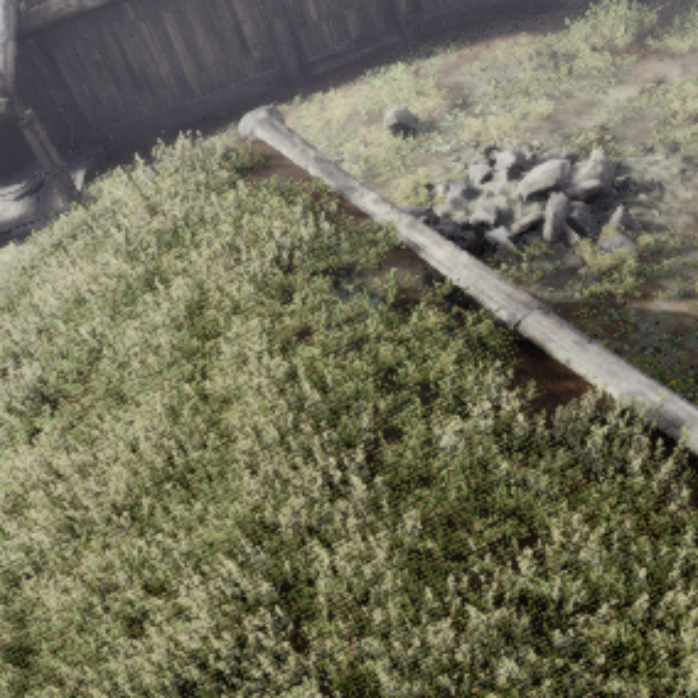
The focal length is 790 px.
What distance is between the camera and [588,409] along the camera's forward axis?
4.16 m

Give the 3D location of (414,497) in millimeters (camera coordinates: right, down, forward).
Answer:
(323, 760, 3878)

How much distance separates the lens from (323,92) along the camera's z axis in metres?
17.3

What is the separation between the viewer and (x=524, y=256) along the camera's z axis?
33.7ft

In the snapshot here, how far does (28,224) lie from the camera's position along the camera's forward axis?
55.7 feet

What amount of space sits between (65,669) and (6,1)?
630 inches

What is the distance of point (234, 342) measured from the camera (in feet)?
16.1

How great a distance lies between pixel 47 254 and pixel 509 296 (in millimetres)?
3903

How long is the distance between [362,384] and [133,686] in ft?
6.63

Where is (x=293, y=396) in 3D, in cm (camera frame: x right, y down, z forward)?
(-31, 30, 442)

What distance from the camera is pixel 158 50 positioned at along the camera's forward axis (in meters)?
17.5

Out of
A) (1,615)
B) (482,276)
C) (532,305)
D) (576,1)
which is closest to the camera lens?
(1,615)

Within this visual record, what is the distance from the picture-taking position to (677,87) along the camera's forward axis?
47.4 feet

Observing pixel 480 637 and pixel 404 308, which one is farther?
pixel 404 308

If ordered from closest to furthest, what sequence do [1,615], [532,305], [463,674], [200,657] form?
1. [463,674]
2. [200,657]
3. [1,615]
4. [532,305]

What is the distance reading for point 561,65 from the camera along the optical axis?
15.8 metres

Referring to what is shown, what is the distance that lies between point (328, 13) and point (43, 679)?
624 inches

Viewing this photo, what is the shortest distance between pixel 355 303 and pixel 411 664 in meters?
2.66

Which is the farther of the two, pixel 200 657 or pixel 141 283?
pixel 141 283

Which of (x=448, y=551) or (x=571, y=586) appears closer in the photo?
(x=571, y=586)

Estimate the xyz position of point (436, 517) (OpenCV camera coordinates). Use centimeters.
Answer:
(42, 84, 377)

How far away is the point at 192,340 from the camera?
5.09m

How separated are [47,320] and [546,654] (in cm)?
420
